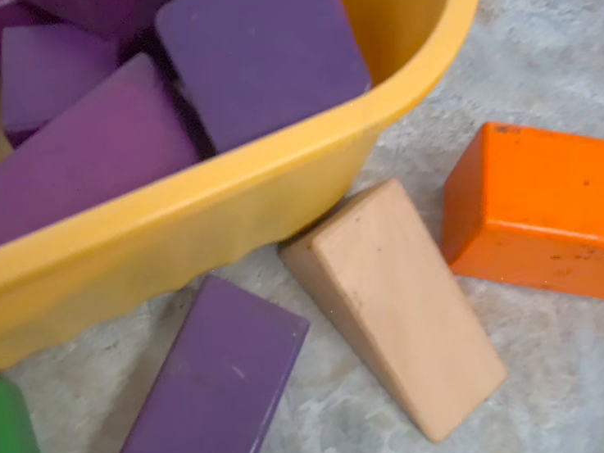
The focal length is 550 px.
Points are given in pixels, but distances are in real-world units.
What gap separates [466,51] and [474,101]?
0.063 feet

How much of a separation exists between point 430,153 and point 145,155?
10.0 centimetres

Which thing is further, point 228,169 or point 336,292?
point 336,292

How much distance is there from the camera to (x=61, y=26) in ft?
0.466

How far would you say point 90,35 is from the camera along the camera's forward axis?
142 mm

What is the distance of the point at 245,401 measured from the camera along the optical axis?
0.125 m

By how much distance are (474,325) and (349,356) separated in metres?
0.033

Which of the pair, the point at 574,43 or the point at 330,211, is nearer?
the point at 330,211

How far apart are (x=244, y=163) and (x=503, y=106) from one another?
0.409 feet

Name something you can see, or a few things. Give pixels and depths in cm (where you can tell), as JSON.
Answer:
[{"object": "storage bin", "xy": [74, 324]}, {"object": "orange block", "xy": [586, 212], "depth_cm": 14.1}, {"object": "tan block", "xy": [399, 305], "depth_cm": 13.9}]

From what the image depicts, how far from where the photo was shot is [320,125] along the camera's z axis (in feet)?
0.322

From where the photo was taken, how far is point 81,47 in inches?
5.52

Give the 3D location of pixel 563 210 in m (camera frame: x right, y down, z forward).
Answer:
(0.062, -0.003, 0.141)

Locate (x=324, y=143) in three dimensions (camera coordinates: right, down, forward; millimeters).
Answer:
(3, -13, 97)

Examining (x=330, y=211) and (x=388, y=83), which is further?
(x=330, y=211)

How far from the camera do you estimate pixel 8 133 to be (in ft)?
0.423

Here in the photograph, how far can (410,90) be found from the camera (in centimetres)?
10.4

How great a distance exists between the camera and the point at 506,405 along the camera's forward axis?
0.148 m
